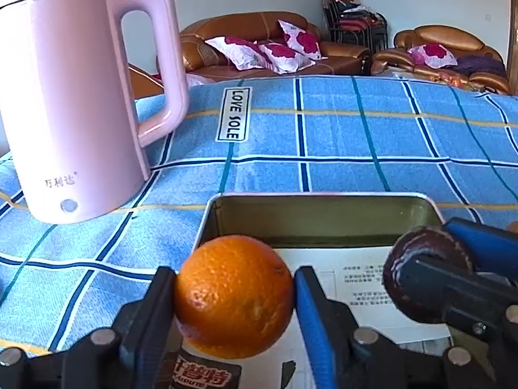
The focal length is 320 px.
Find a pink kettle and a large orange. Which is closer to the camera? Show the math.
Pink kettle: pixel (54, 39), depth ~ 20.8 cm
Large orange: pixel (233, 297), depth ~ 9.9 cm
Comparison: 9.9 < 20.8
Closer to the camera: large orange
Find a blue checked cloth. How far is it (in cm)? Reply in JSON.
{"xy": [497, 161], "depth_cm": 29.3}
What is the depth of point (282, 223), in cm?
22.0
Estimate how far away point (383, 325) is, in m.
0.162
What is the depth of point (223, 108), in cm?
38.8
